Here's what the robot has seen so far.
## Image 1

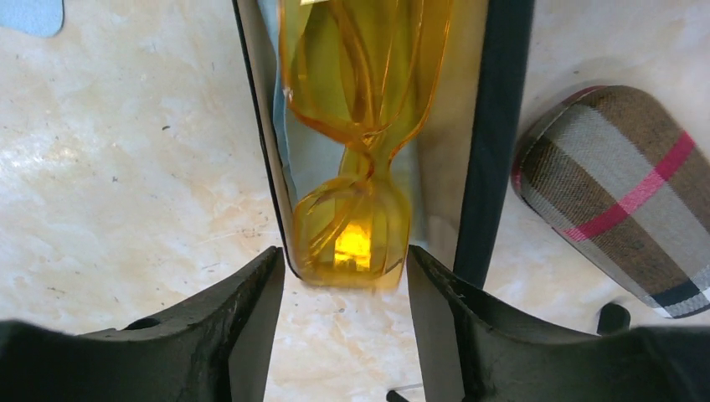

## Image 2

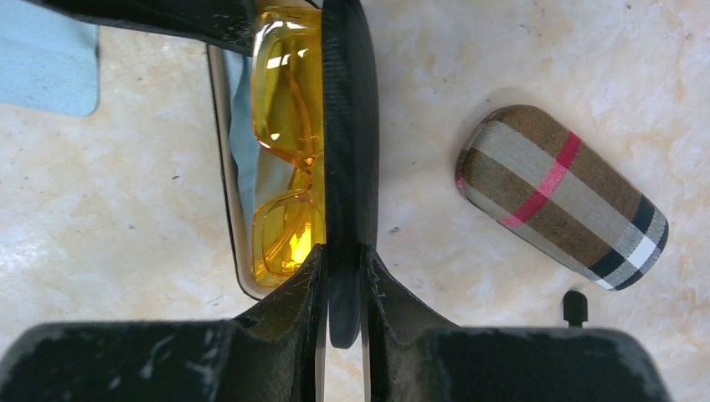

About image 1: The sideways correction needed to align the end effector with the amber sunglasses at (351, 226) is 0.3 cm to the right.
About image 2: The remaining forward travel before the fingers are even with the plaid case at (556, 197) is 4.6 cm.
